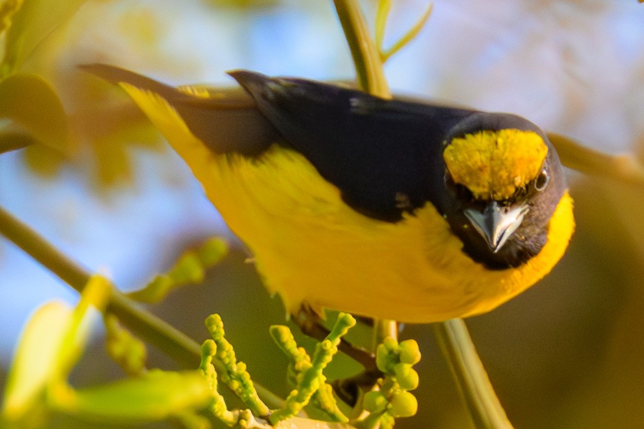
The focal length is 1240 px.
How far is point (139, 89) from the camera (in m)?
0.254
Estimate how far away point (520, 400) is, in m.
0.313
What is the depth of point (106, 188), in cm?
27.5
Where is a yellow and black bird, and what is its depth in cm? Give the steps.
Pixel: (368, 193)
Edge pixels: (85, 67), (563, 252)
Size in the image = sqrt((563 - 85)**2 + (252 - 67)**2) = 513 px
Real size ~ 9.5 cm
Distance from the camera = focal length * real size / size in the image = 1240 * 9.5 / 513 = 23.0 cm
